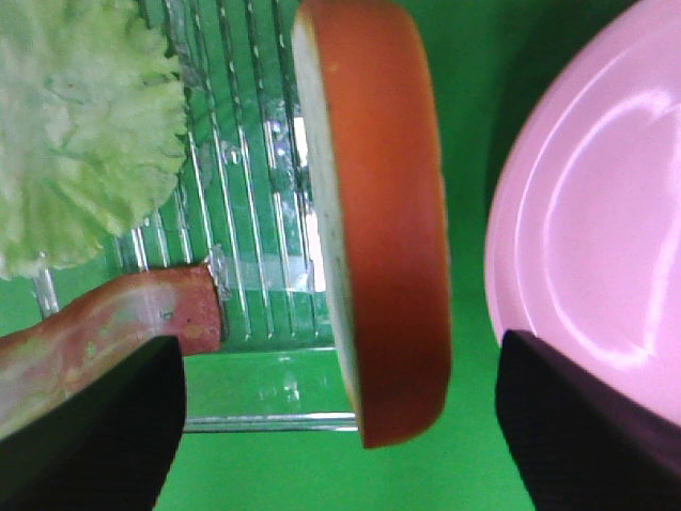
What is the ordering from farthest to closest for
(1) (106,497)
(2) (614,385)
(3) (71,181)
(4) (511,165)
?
(2) (614,385)
(3) (71,181)
(4) (511,165)
(1) (106,497)

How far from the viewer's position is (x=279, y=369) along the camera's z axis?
25.6 cm

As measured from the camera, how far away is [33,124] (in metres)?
0.192

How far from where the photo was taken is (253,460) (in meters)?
0.273

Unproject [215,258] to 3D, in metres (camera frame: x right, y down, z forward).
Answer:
(-0.057, 0.001, 0.239)

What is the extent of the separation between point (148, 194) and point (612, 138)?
191 millimetres

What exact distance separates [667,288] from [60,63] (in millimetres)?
256

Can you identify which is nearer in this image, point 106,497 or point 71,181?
point 106,497

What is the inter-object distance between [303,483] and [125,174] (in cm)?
17.4

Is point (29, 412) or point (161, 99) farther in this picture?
point (161, 99)

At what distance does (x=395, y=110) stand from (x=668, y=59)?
15.3cm

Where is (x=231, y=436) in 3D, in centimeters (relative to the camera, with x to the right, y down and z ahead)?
(-5.5, 9.1, 27.0)

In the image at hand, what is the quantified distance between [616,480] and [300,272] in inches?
6.76

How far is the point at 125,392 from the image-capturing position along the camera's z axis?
92mm

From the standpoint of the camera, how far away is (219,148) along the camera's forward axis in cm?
22.5

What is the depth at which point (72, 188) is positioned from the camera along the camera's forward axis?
0.207m

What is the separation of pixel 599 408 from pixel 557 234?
0.141 m

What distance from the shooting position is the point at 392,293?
0.094 meters

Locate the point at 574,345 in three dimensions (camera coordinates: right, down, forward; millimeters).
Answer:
(99, 38, 228)

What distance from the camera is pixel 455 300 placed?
0.776 ft

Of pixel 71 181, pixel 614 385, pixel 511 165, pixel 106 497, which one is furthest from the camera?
pixel 614 385

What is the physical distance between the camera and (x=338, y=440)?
10.42 inches
